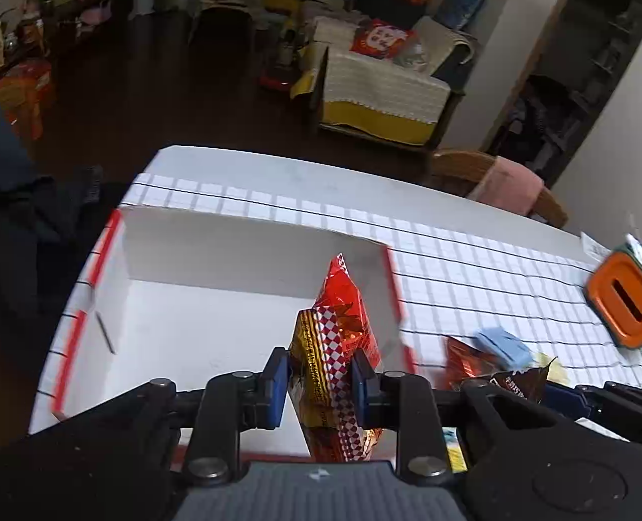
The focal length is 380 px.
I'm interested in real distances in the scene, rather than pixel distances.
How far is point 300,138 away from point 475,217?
5.119 ft

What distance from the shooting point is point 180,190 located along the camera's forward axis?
1.648 ft

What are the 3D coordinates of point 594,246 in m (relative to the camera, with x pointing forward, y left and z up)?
(0.778, -0.702, 0.041)

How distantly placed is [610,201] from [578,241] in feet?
1.410

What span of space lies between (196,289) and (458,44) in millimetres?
2017

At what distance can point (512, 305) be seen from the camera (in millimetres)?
536

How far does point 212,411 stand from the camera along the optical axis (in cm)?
8.1

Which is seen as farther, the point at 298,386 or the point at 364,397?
the point at 298,386

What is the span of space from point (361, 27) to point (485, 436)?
9.108 ft

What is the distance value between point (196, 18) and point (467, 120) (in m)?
2.306

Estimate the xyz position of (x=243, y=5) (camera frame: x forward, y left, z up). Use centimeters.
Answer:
(261.3, 64.9, 217.6)

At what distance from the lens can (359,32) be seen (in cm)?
223.9

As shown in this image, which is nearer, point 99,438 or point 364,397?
point 99,438

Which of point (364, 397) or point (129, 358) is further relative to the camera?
point (129, 358)

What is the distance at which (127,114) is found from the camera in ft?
6.034

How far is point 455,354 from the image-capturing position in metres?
0.379

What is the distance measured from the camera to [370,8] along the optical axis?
125.39 inches

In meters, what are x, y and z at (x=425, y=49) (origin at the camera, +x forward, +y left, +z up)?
(1.878, -0.606, 1.229)

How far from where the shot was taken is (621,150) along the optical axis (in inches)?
36.27

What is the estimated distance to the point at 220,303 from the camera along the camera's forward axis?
0.400 meters

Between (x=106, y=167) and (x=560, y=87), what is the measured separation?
3679mm

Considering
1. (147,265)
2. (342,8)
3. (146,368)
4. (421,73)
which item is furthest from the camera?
(342,8)

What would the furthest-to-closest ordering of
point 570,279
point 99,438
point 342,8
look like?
point 342,8 > point 570,279 > point 99,438
